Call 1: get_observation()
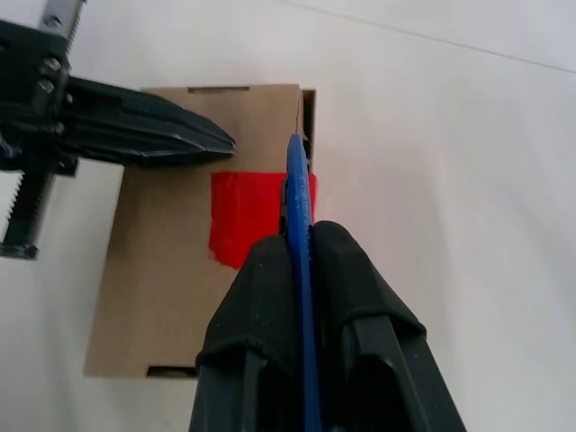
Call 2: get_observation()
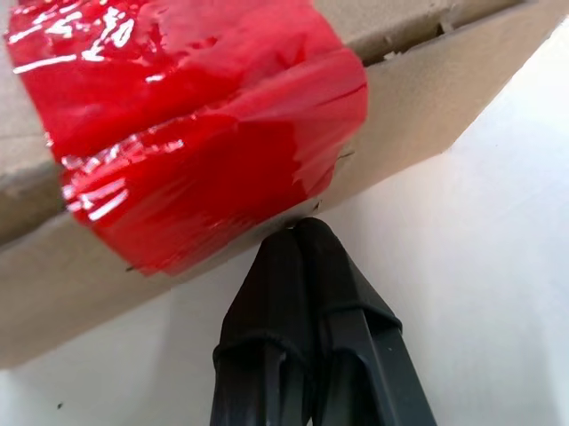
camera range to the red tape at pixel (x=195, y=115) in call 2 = 2.1 in
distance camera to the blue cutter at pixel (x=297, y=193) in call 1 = 3.7 in
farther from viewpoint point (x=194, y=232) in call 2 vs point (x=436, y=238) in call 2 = point (x=436, y=238) in call 2
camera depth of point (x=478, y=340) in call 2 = 3.5 in
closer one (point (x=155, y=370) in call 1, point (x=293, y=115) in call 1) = point (x=155, y=370) in call 1
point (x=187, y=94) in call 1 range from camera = 7.4 in
